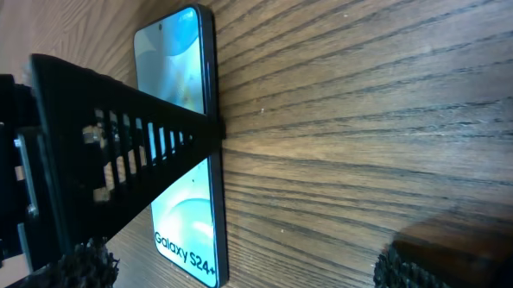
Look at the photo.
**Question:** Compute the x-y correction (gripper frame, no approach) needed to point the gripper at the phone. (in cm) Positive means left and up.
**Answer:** +4.2, +5.6

